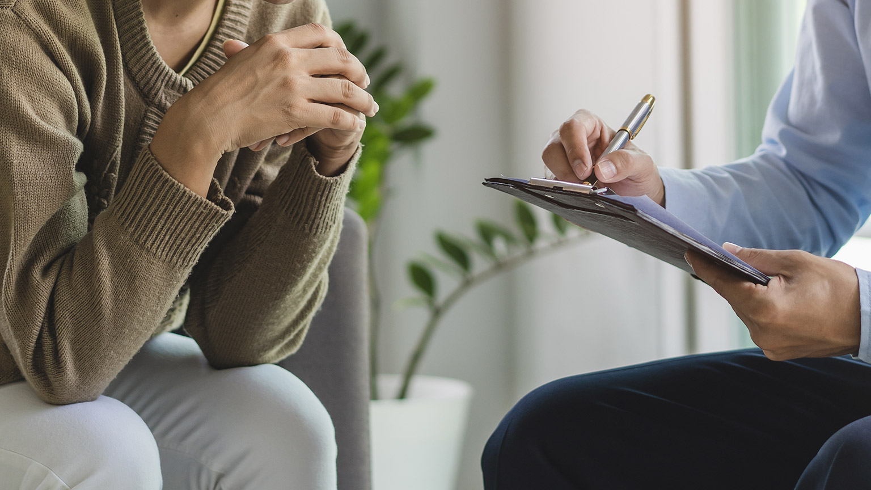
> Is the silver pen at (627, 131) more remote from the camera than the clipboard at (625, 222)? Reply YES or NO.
YES
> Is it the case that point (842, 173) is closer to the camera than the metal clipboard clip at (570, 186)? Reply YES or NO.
NO
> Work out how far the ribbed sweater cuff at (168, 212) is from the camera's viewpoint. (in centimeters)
115.1 centimeters
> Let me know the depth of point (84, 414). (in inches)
45.5 inches
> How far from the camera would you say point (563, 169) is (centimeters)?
130.2 centimeters
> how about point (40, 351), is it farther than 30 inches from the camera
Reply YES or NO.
YES
